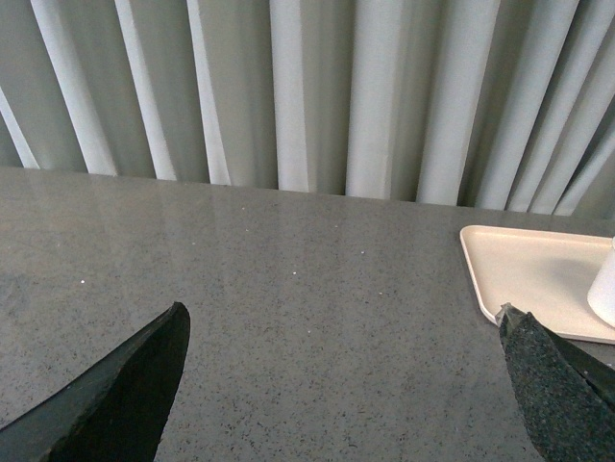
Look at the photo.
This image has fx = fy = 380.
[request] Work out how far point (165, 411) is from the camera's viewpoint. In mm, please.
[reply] 88
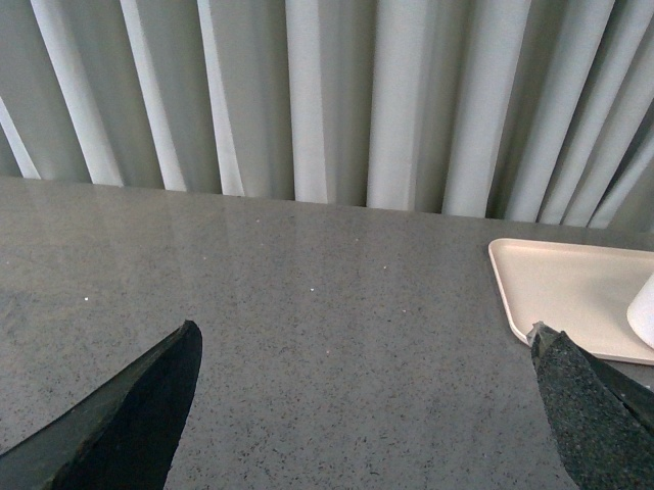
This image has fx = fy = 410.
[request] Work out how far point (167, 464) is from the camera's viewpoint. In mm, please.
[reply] 85
